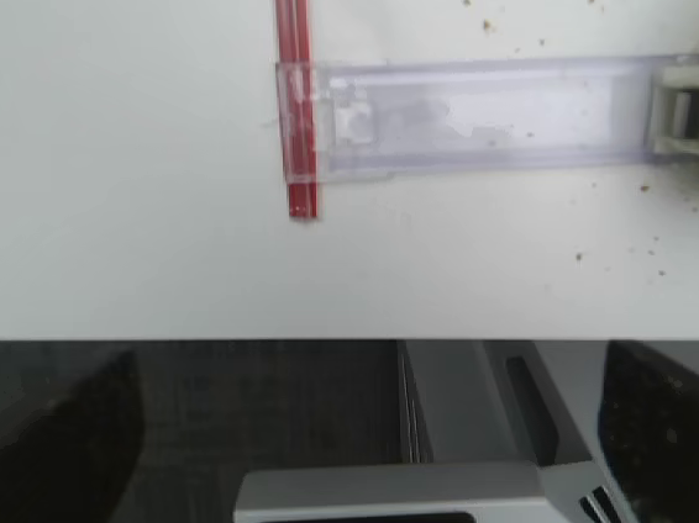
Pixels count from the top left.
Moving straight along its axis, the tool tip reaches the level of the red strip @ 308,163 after 10.4 centimetres.
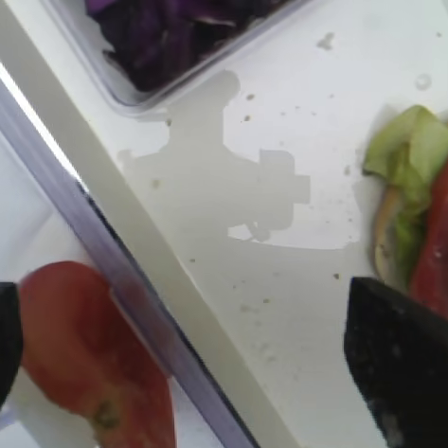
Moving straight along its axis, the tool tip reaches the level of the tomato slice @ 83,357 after 1.9 centimetres.
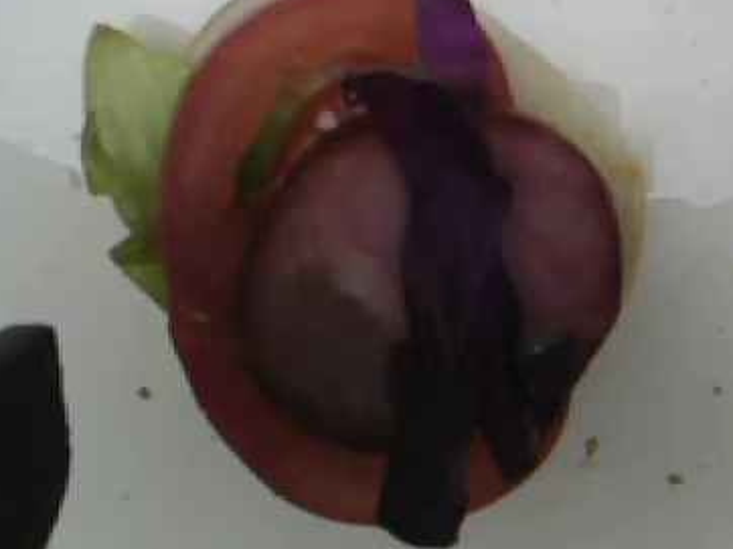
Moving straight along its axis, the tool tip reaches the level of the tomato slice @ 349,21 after 4.9 centimetres.
